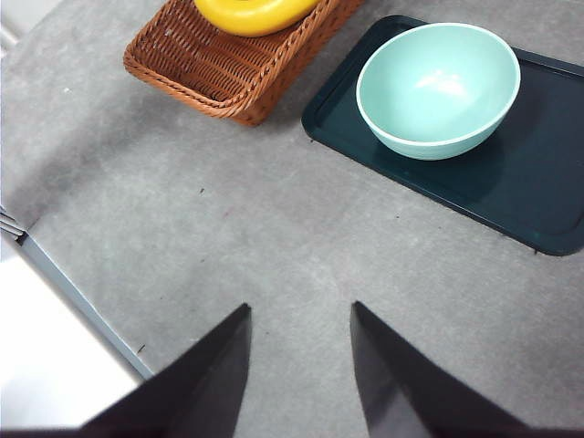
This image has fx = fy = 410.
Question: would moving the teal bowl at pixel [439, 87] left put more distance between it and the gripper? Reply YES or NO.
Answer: NO.

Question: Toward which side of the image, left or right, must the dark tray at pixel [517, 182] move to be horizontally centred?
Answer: Left.

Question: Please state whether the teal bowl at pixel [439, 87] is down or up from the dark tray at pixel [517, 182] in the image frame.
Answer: Up.

